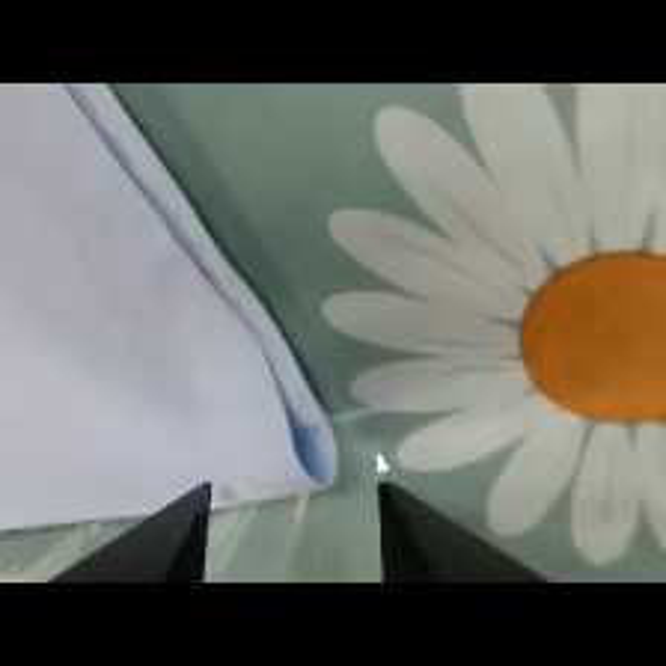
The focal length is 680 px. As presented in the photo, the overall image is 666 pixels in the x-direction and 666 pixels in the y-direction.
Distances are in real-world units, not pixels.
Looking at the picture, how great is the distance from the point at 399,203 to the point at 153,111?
0.06 metres

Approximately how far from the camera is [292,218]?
0.16 metres

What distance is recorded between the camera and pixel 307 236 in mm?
165

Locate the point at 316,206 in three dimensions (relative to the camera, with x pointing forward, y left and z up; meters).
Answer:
(0.159, -0.006, 0.038)

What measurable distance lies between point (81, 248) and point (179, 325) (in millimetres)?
35

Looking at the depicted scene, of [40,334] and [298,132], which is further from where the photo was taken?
[40,334]

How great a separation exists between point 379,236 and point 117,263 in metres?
0.08

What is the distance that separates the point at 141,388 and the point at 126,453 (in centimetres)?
3.6

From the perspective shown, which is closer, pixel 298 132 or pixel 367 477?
pixel 298 132

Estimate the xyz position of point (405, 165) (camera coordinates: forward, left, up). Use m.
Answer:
(0.146, -0.025, 0.044)

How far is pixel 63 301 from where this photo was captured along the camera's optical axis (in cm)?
20.8

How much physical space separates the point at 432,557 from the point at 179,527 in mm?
58

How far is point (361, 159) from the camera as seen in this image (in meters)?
0.15

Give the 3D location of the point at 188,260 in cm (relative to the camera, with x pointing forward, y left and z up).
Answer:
(18.3, 2.7, 3.0)

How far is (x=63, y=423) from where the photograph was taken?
246 mm

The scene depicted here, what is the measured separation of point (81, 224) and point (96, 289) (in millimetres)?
21

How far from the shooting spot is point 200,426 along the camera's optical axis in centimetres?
22.1

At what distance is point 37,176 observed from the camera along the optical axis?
0.18 meters

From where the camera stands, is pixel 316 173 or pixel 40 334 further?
pixel 40 334

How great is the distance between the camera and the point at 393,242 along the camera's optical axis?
15.8cm

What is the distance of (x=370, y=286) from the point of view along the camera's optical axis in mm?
167
